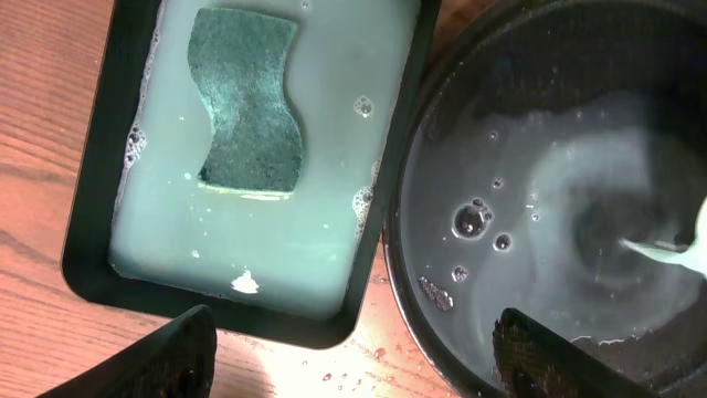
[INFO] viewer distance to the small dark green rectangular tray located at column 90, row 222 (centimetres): 23
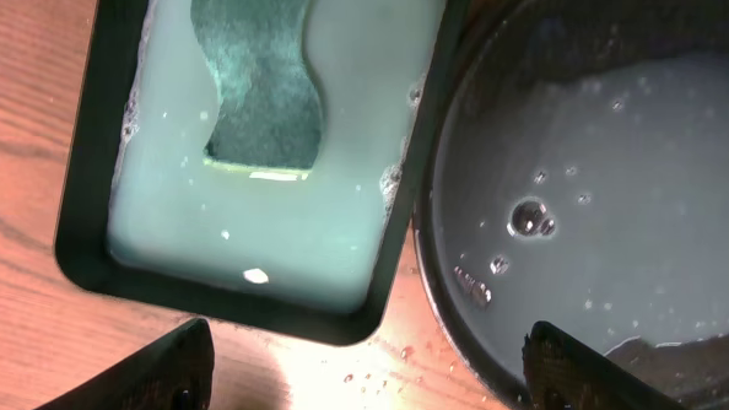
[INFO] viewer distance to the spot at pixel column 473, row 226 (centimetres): 27
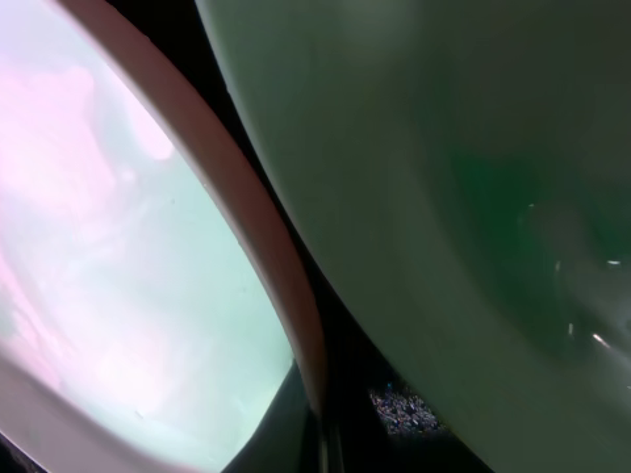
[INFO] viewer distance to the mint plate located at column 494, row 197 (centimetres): 7
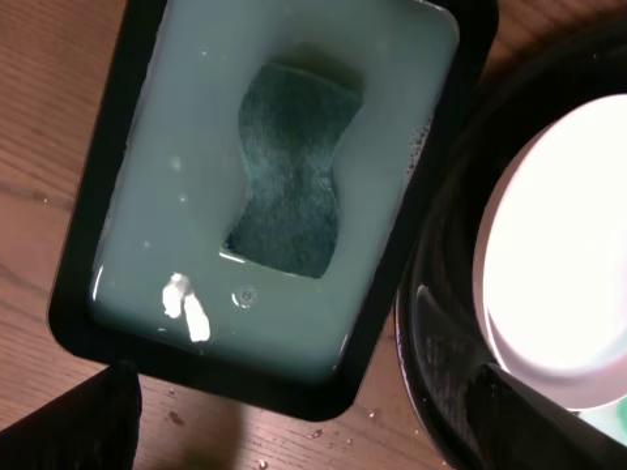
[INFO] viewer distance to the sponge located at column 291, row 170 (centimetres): 25
